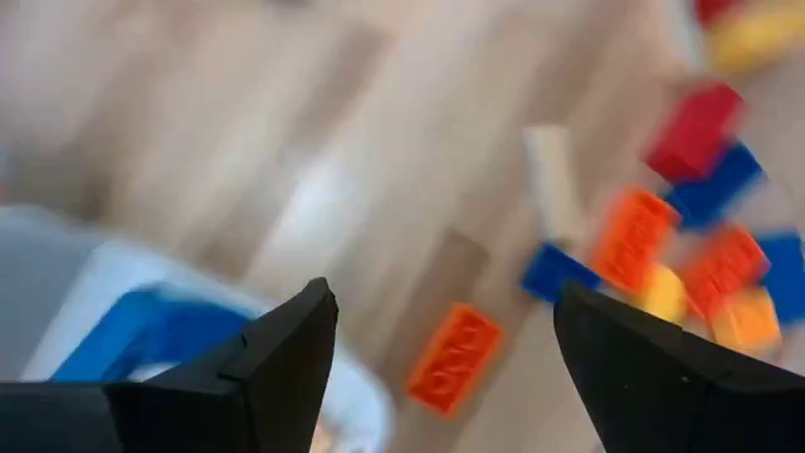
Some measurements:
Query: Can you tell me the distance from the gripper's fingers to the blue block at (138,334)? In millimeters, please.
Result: around 175mm
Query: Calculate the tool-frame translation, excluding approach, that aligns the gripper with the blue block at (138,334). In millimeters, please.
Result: left: 145mm, down: 63mm
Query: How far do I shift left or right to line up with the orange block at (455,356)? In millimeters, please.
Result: right: 20mm
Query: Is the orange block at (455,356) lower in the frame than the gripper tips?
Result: yes
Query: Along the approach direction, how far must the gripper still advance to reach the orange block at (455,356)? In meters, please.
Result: around 0.110m
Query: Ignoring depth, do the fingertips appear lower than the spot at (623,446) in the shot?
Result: no
